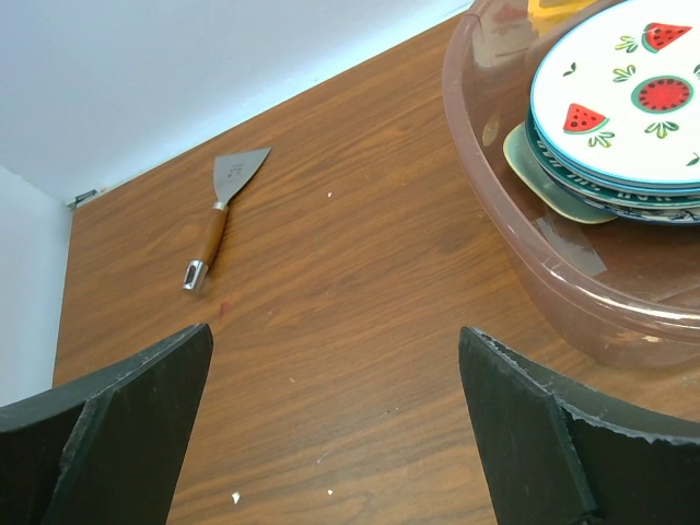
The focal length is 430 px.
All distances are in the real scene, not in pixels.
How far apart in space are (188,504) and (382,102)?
0.492 m

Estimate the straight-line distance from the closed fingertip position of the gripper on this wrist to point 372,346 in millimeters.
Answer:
251

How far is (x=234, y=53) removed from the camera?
1.894ft

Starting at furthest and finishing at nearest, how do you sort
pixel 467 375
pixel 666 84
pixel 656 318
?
pixel 666 84
pixel 656 318
pixel 467 375

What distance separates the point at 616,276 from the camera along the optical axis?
1.145 ft

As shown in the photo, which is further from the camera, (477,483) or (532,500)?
(477,483)

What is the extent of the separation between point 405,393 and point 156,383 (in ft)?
0.932

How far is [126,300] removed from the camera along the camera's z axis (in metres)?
0.526

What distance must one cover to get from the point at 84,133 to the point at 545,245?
653 millimetres

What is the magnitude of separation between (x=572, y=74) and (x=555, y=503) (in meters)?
0.399

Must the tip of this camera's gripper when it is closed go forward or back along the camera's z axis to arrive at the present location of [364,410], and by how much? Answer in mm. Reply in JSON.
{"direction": "forward", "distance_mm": 219}

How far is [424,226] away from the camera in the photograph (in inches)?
17.17

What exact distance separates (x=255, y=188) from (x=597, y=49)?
396 mm

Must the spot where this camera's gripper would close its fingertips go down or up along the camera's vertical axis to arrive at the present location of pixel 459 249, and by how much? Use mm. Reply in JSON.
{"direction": "up", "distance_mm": 40}

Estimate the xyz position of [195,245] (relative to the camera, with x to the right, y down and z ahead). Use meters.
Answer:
(-0.202, -0.026, 0.531)

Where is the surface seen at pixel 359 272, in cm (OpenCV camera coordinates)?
(0.2, 0.7, 43.5)

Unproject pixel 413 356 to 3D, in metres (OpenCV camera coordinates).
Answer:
(0.050, 0.079, 0.376)

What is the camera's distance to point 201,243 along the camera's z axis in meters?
0.499

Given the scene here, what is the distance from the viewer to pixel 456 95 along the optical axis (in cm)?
28.8

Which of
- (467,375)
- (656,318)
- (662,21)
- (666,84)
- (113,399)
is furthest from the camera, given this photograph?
(662,21)

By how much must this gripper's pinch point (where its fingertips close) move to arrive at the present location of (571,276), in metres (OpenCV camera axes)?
(0.113, -0.019, 0.059)

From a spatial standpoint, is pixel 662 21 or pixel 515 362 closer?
pixel 515 362

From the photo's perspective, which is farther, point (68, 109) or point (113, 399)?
point (68, 109)

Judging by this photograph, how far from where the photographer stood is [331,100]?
582 mm

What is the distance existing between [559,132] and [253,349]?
0.347 metres

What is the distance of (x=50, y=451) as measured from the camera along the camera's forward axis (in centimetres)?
6.9

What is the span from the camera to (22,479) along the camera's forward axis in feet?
0.209
